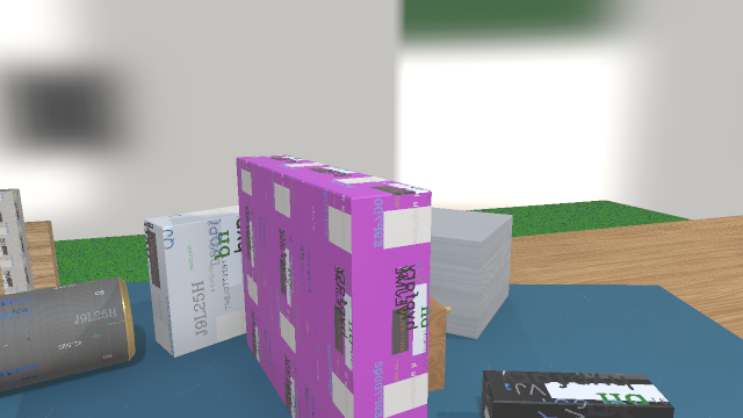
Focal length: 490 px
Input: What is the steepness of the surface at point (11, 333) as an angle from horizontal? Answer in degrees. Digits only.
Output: 61
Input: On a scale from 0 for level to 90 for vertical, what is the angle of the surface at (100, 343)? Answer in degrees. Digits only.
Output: 86
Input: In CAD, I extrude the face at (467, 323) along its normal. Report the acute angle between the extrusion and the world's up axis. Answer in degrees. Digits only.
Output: 90
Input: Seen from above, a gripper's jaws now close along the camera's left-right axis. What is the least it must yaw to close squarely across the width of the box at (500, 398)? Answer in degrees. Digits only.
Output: 87
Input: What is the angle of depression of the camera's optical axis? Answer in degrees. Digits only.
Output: 12
